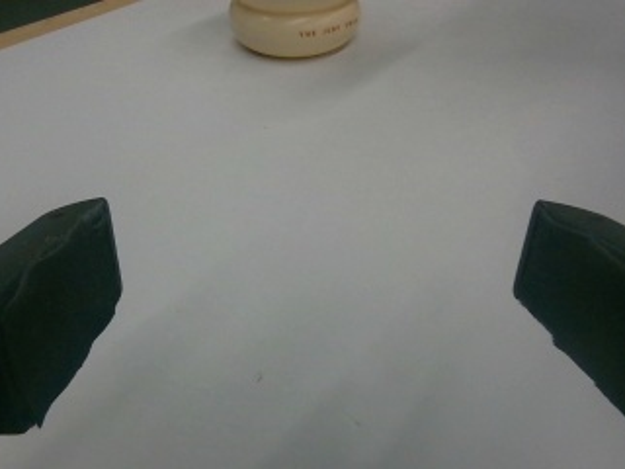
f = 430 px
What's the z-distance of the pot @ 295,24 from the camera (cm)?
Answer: 29.8 centimeters
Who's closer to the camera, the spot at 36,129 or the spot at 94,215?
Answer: the spot at 94,215
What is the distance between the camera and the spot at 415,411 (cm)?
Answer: 14.4 centimeters
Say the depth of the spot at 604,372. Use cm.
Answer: 7.4 centimeters
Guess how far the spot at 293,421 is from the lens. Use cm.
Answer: 14.1 centimeters
